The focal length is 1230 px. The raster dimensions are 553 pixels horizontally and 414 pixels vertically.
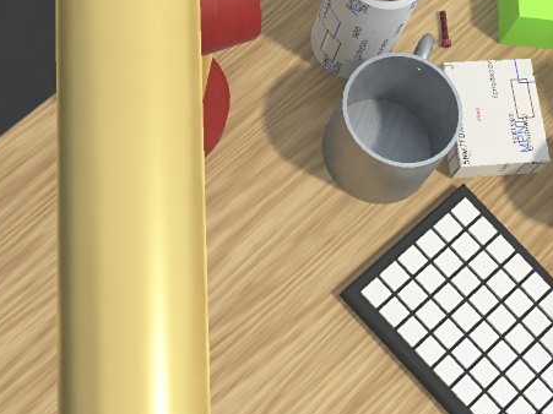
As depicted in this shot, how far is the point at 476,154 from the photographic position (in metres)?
0.916

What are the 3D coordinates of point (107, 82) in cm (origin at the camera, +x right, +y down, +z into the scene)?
(-6.3, -4.6, 46.5)

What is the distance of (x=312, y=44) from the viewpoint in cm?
94.7

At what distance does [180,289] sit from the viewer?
455mm

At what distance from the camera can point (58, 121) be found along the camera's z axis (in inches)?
18.98

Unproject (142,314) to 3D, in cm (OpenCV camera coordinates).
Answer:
(-4.8, 3.9, 44.6)

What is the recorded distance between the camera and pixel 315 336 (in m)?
0.883

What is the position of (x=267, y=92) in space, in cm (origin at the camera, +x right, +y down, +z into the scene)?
(-0.6, -8.7, 93.7)

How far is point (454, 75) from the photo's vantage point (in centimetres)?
93.4

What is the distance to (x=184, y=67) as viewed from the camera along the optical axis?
47.8 cm

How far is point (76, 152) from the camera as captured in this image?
0.465 m

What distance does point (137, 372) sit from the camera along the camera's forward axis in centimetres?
44.1
